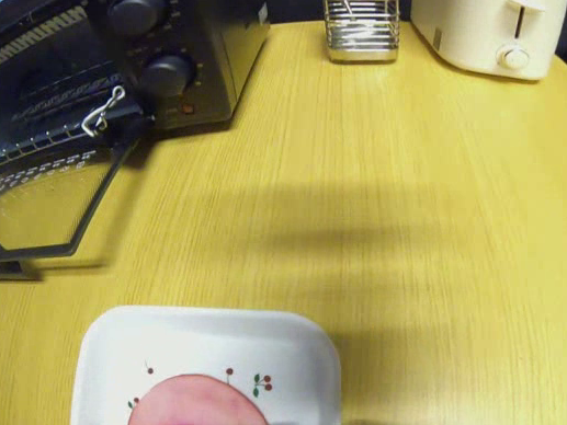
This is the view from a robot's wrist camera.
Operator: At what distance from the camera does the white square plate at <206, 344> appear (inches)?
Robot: The camera is 7.0 in from the white square plate at <206, 344>.
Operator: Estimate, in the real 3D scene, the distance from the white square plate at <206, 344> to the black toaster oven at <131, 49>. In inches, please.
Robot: About 9.2 in apart.
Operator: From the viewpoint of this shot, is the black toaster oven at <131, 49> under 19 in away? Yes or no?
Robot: Yes
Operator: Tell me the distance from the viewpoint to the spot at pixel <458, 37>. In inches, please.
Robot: I'd say 11.4 in.
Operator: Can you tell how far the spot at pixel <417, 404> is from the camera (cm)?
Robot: Roughly 14.1 cm.
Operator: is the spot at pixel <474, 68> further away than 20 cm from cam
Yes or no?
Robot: Yes
